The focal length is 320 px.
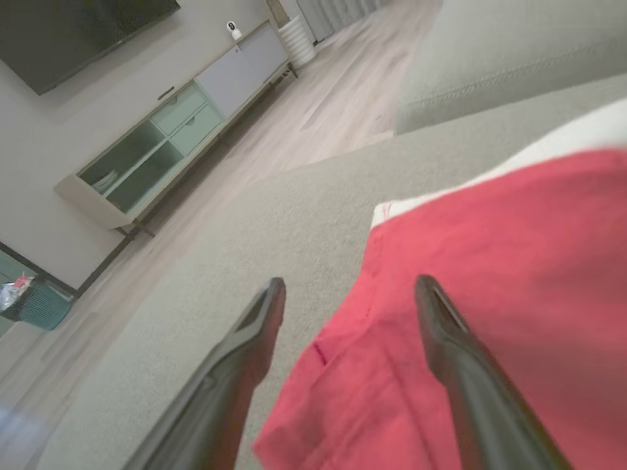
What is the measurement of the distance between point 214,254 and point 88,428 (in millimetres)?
206

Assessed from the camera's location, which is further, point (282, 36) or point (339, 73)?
point (282, 36)

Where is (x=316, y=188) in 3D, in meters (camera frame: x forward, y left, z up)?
(0.360, -0.004, 0.050)

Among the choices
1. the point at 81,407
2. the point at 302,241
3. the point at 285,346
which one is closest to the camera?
the point at 285,346

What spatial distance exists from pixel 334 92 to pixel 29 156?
1.74m

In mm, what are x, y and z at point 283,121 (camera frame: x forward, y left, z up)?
(2221, 191, 745)

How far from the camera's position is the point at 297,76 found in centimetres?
306.3

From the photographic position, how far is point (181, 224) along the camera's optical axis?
1.89 metres

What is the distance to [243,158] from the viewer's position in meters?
2.13

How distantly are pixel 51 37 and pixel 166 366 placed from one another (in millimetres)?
2462

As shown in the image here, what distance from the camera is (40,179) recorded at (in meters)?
1.91

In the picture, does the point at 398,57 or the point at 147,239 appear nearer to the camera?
the point at 398,57

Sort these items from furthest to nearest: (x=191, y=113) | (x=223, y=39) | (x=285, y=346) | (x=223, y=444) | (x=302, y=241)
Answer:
(x=223, y=39)
(x=191, y=113)
(x=302, y=241)
(x=285, y=346)
(x=223, y=444)

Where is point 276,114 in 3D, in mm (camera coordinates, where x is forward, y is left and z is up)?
(2461, 263, 875)

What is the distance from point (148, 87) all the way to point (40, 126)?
28.22 inches

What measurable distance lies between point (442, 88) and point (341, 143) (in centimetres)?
98.4

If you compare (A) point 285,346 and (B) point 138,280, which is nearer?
(A) point 285,346

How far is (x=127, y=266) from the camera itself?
1920 mm

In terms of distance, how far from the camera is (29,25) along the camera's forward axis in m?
1.89

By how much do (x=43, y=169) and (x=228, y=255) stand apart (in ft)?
7.00

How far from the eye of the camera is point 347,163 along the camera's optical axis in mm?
369

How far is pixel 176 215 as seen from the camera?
208.2cm

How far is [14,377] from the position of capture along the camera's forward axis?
177.3 centimetres
